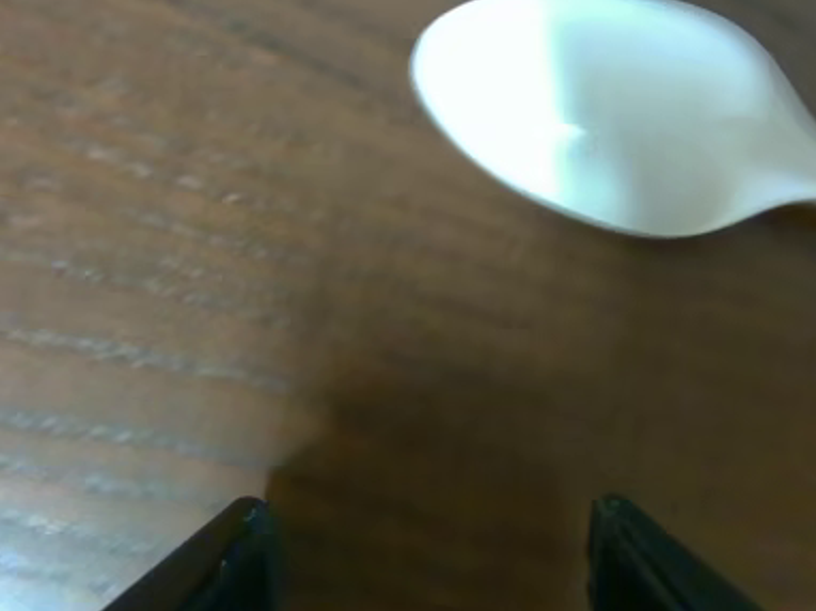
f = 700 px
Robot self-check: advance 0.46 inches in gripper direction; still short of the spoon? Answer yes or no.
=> Yes
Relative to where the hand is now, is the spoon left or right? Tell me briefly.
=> My answer: right.
